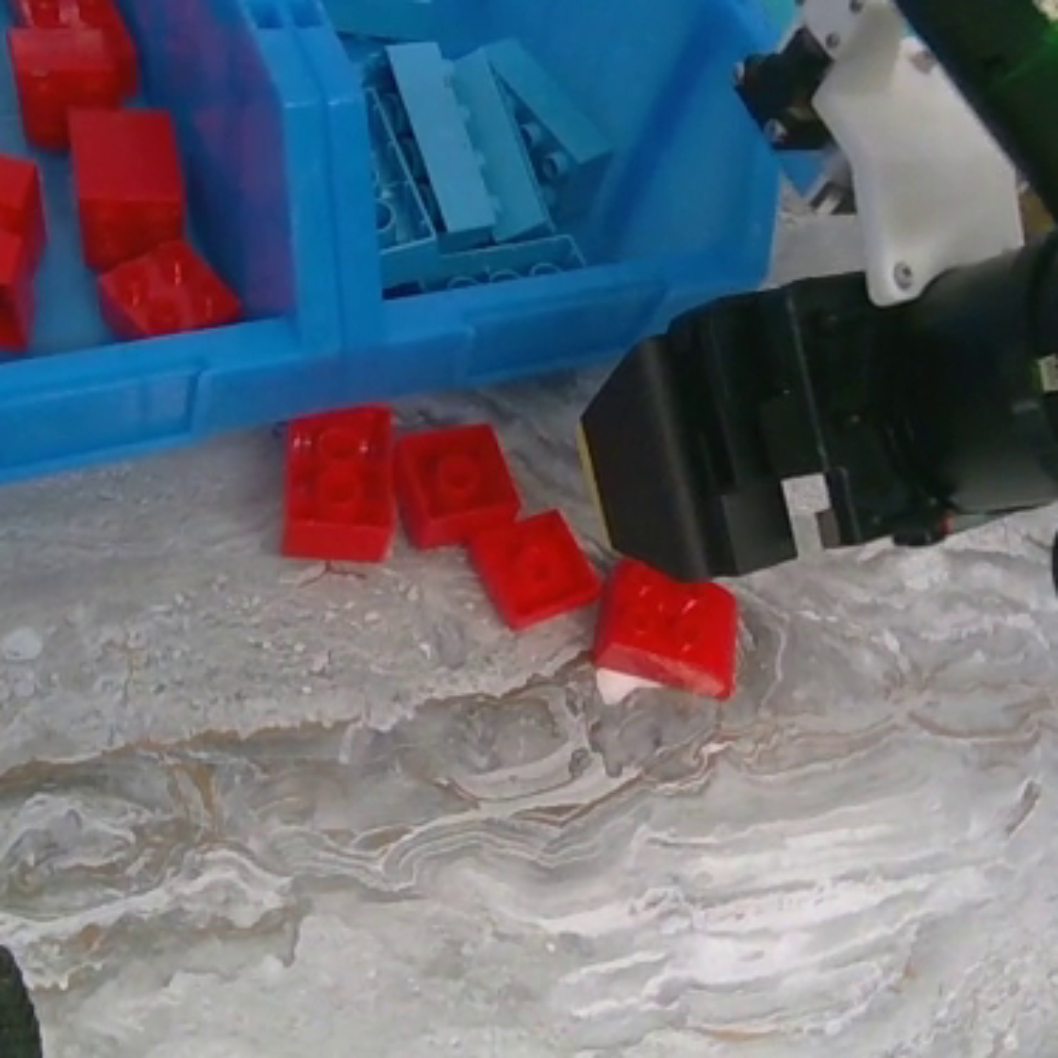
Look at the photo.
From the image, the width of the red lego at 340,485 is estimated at 3.0 centimeters.
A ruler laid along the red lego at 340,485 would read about 4.7 centimeters.
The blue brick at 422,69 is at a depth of 36.0 centimeters.
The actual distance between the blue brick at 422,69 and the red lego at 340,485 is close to 14.2 centimeters.
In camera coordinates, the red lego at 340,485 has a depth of 33.6 centimeters.
